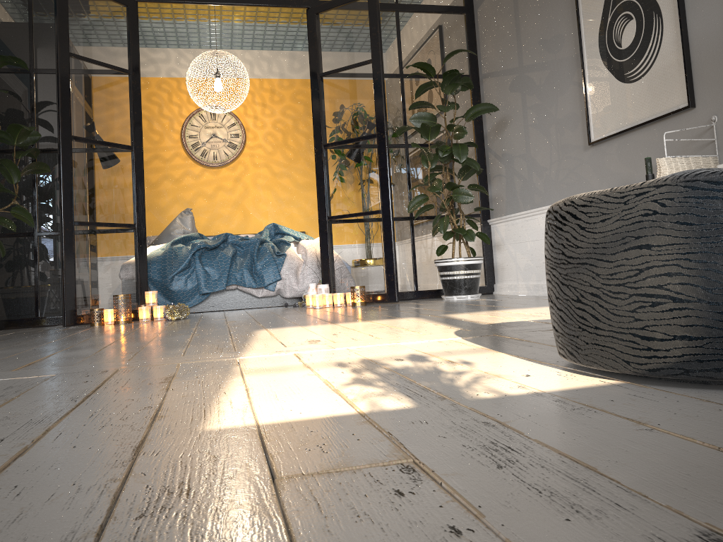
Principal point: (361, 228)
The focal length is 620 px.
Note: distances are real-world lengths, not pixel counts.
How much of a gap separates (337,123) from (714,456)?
13.8ft

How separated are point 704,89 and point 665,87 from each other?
0.23 m

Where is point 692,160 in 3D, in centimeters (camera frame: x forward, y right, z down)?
(270, 144, -29)

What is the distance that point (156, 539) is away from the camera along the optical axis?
524mm

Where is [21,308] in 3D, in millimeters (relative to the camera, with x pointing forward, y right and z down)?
(4235, -2305, 545)

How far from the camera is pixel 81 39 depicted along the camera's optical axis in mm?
4158

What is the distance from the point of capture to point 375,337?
2117 millimetres

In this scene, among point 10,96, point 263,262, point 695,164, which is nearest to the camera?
point 695,164

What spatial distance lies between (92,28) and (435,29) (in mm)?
2596

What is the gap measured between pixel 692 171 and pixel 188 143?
6687 millimetres

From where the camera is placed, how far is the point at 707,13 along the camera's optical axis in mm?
2786

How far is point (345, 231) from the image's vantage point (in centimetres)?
464

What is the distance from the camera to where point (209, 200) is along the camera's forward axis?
23.6 ft

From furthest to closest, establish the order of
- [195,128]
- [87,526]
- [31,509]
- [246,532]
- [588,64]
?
[195,128], [588,64], [31,509], [87,526], [246,532]

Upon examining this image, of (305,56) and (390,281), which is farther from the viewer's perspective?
(305,56)

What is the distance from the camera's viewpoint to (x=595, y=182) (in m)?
3.65

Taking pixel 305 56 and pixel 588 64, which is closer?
pixel 588 64

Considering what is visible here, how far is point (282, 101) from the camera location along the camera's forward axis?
7.48 m

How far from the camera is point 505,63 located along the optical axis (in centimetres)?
468

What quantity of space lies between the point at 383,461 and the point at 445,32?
4847 millimetres

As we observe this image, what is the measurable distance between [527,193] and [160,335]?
2765 millimetres

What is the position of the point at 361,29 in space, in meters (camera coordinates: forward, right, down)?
(4.62, 0.00, -1.47)

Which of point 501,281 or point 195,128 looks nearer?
point 501,281
